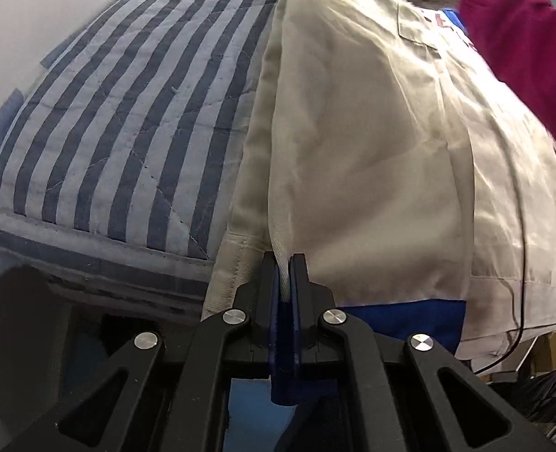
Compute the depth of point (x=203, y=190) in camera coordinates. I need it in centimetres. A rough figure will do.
About 15 cm.
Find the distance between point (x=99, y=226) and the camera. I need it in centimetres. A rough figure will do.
13 cm.
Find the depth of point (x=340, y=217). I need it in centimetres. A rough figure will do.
Around 16 cm.
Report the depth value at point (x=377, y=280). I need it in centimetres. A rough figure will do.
Maybe 15 cm.
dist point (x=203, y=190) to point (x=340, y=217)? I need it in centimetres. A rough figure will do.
They're about 8 cm apart.
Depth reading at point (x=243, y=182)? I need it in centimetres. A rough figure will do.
Somewhere near 15 cm.
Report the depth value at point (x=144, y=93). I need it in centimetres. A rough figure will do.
I'd estimate 16 cm.
